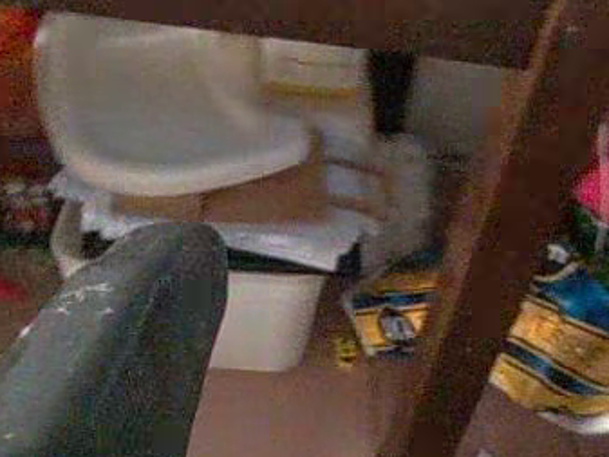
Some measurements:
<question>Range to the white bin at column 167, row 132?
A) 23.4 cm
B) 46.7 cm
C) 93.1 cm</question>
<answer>C) 93.1 cm</answer>
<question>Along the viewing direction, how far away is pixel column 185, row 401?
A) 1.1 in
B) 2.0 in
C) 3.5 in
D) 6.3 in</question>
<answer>C) 3.5 in</answer>
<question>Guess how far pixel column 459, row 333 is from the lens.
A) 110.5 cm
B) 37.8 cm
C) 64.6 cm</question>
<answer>C) 64.6 cm</answer>
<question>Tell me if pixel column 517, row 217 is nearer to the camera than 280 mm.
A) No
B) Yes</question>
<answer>A) No</answer>
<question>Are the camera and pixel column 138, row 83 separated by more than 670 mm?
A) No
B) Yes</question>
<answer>B) Yes</answer>
